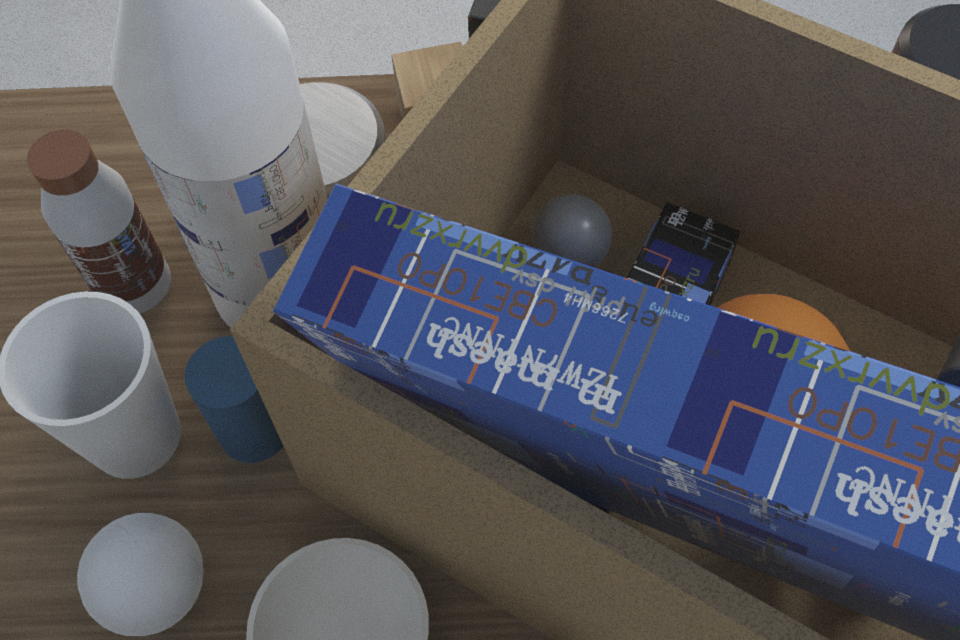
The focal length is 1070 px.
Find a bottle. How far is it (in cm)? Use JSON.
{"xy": [97, 221], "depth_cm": 53.4}
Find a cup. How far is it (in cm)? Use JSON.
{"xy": [87, 375], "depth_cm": 55.0}
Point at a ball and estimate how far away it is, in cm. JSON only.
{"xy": [140, 574], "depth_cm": 48.1}
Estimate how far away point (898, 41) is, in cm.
54.3
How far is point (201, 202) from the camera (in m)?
0.483
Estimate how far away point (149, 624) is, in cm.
48.8
